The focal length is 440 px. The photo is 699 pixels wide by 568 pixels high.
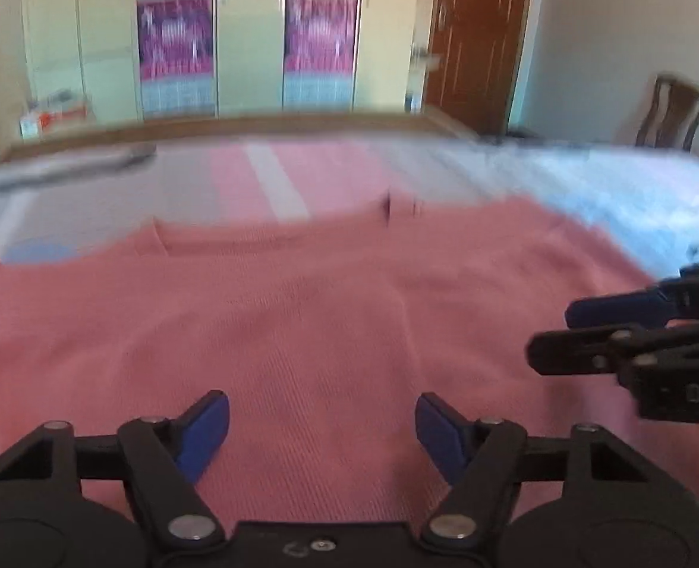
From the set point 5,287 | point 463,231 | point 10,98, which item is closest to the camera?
point 5,287

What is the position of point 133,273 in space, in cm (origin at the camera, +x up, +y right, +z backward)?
(0.6, -12.7, -23.8)

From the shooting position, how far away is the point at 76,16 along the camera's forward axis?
1596 mm

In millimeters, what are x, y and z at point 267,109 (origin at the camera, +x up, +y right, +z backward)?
(964, -442, -2275)

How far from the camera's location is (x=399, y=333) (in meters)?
0.223

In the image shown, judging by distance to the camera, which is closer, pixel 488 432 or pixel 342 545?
pixel 342 545

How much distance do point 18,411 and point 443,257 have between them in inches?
10.11

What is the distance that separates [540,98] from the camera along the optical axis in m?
3.054

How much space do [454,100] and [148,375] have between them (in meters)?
3.393

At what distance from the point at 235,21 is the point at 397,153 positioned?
6.655 feet

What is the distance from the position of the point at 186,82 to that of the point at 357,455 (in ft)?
7.688

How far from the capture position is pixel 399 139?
470 mm

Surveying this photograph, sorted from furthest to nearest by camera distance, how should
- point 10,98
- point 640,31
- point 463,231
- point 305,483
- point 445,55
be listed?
point 445,55
point 640,31
point 10,98
point 463,231
point 305,483

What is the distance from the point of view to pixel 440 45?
279.9cm

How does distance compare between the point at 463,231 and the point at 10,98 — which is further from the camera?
the point at 10,98

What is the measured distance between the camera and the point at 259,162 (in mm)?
391

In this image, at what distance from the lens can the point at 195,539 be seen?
2.15 inches

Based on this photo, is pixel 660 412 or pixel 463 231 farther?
pixel 463 231

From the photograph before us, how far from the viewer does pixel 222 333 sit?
0.208 meters

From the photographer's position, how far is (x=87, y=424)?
6.06 inches

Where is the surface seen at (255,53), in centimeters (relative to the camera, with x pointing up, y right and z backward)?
(122.5, -48.4, -207.3)

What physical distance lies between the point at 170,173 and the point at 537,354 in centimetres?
33.0

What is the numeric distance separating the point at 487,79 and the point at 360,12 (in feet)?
4.637
